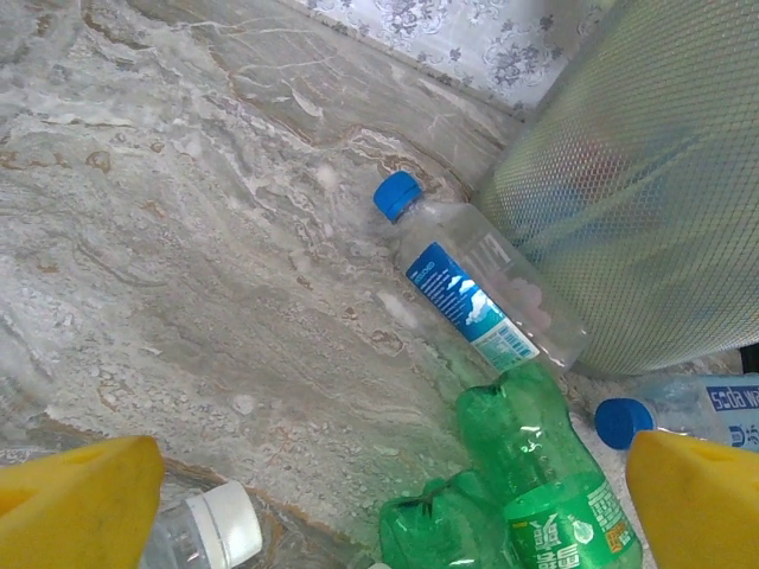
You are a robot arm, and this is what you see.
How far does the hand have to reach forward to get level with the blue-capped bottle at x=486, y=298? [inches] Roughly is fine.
Around 7 inches forward.

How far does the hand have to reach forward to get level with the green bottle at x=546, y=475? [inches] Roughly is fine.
Around 4 inches forward.

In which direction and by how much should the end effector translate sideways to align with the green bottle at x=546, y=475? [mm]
Approximately 78 millimeters to the right.

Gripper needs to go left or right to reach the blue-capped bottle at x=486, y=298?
From what I can see, right.

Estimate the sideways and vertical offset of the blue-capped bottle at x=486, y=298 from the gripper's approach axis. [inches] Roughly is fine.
Move the gripper 2 inches to the right and 2 inches down.

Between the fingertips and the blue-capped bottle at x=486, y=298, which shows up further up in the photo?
The blue-capped bottle at x=486, y=298 is further up in the photo.

